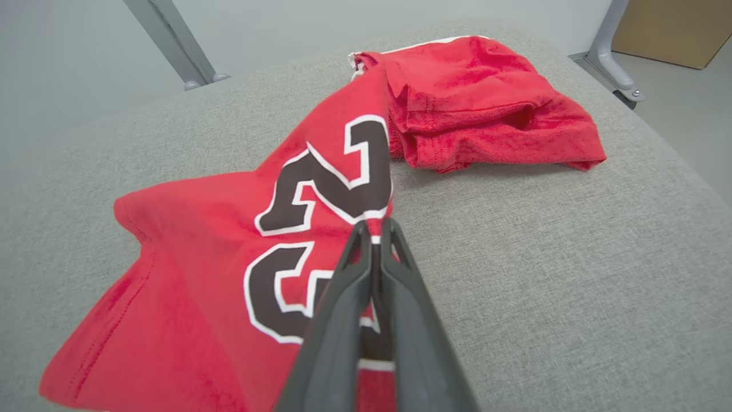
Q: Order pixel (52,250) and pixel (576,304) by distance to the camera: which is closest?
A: The closer one is pixel (576,304).
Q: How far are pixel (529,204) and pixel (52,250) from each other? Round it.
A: That's roughly 15 inches.
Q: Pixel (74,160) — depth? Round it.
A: Approximately 12 inches.
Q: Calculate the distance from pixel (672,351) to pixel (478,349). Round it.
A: I'd say 4 inches.
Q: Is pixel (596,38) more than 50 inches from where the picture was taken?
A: no
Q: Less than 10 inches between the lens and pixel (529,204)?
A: yes
